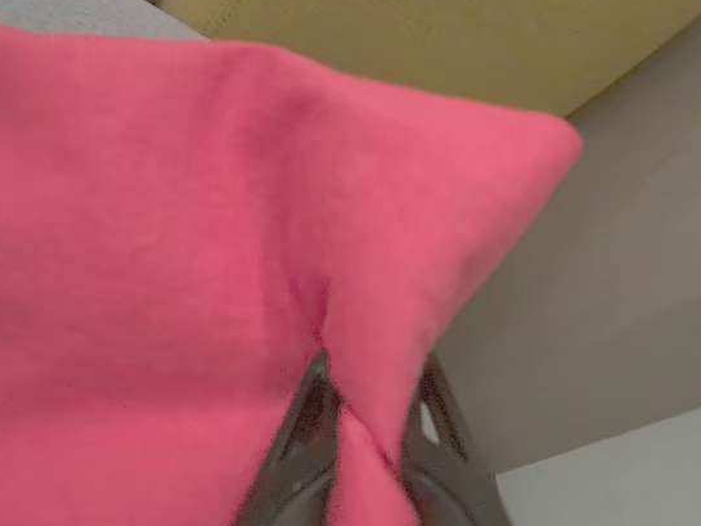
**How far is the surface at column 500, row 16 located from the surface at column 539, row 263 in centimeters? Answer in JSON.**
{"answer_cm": 20.1}

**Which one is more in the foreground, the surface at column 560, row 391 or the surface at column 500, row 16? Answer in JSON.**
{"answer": "surface at column 500, row 16"}

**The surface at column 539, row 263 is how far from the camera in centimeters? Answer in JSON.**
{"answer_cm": 53.6}

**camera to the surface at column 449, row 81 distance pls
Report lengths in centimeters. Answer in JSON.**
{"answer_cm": 48.5}

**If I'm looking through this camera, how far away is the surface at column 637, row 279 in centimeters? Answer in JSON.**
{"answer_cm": 46.6}

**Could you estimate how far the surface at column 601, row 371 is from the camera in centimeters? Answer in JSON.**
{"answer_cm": 50.5}

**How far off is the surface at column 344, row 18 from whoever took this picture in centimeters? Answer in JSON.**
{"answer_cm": 43.9}

